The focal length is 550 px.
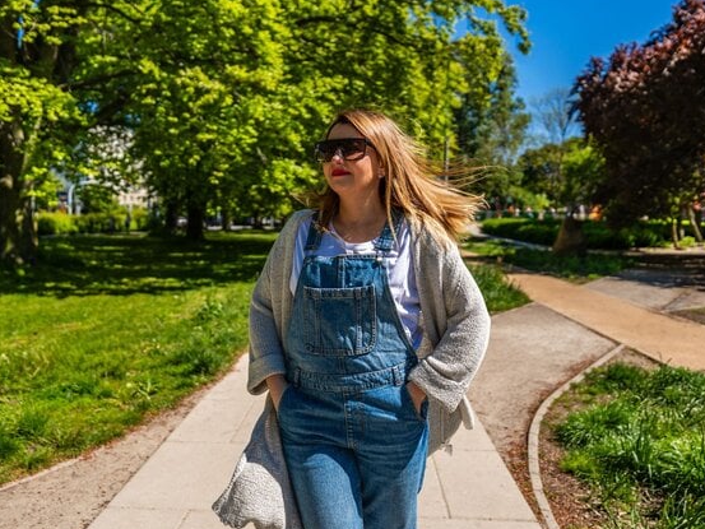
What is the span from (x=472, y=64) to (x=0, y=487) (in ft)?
51.9

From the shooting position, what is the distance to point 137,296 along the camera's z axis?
37.8 feet

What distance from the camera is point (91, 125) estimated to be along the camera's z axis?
13580 mm

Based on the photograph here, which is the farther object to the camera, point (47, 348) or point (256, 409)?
point (47, 348)

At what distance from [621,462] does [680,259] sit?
1725 centimetres

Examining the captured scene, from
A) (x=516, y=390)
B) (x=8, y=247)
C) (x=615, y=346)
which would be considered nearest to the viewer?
(x=516, y=390)

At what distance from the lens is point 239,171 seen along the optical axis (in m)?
14.5

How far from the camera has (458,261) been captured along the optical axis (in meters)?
1.91

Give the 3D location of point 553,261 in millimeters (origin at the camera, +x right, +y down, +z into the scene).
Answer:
(6068, -79, 16248)

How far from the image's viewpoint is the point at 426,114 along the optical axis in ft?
51.2

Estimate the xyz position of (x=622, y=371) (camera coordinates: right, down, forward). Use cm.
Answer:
(271, 107, 538)

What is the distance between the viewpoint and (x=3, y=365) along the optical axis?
6.22 meters

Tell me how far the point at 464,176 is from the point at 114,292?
36.3 feet

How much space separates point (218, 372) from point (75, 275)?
32.4 ft

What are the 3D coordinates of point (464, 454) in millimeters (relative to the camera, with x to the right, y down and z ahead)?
(828, 1396, 4013)

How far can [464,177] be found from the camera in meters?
2.43

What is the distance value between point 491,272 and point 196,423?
25.5 feet

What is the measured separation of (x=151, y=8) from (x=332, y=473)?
13.5 metres

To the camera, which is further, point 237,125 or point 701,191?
point 701,191

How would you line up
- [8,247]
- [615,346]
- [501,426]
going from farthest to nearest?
[8,247]
[615,346]
[501,426]

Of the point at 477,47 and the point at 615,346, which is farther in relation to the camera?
the point at 477,47

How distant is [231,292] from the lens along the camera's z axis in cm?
1149

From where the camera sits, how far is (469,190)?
2.69 metres
